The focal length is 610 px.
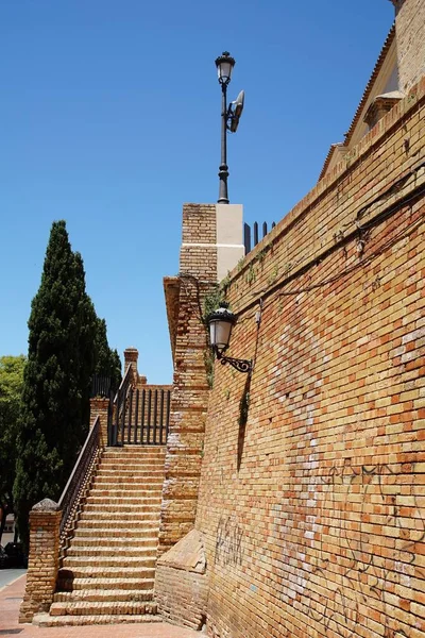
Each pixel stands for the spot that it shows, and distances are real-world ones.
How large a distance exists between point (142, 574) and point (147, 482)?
2424 mm

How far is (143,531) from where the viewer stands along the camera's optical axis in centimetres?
993

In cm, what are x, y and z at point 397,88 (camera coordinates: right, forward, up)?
(451, 1482, 560)

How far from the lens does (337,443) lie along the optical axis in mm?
4625

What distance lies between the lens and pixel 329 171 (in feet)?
18.5

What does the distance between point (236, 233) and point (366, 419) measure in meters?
6.51

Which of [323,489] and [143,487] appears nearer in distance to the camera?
[323,489]

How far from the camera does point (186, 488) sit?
368 inches

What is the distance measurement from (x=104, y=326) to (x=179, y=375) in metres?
23.8

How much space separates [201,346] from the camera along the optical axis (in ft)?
32.4

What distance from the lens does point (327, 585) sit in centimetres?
446

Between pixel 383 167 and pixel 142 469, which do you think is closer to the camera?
pixel 383 167

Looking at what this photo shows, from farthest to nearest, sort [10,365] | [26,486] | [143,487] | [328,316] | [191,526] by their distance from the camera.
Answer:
[10,365] > [26,486] > [143,487] > [191,526] > [328,316]

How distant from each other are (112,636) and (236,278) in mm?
4866

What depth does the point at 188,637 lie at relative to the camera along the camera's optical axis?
7.25m

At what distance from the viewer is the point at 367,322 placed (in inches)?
175

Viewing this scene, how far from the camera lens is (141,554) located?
31.1 ft

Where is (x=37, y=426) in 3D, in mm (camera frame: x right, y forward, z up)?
(-5984, 20859, -3692)

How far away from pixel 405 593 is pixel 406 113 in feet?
10.2

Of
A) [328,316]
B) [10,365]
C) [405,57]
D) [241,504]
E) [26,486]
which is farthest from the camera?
[10,365]

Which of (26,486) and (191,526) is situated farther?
(26,486)

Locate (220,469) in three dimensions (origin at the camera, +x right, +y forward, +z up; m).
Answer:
(0.11, 8.15, -2.01)

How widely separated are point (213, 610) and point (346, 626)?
3.57 m
